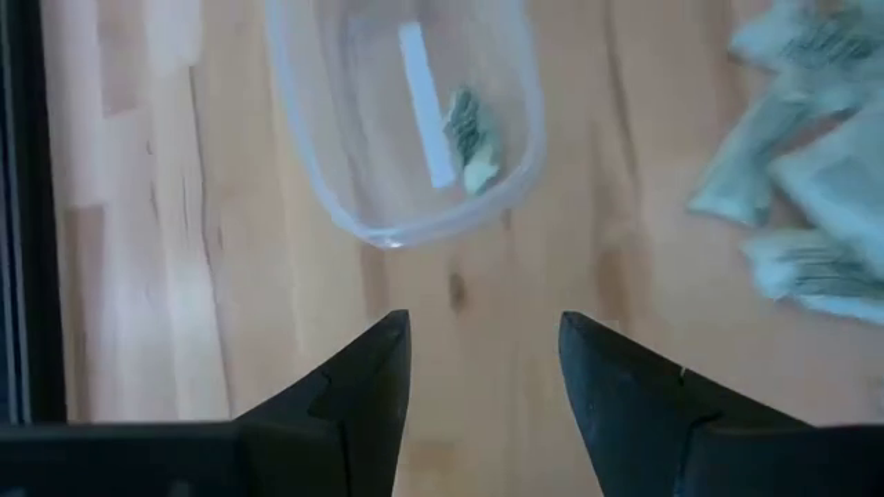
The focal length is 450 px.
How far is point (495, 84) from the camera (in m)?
0.204
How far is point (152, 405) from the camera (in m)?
0.260
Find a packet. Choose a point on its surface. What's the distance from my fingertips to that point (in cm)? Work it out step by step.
Where the fingertips would meet: at (487, 333), depth ≈ 11.0 cm
Packet: at (808, 269), depth ≈ 15.7 cm
Forward = object depth - fingertip depth = 15.7 - 11.0 = 4.7 cm
Right of the fingertips ≈ 11.8 cm
Down from the fingertips ≈ -1.4 cm
Total distance = sqrt(forward^2 + right^2 + down^2) = sqrt(4.7^2 + 11.8^2 + (-1.4)^2) = 12.8 cm
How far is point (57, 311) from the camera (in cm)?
28.7
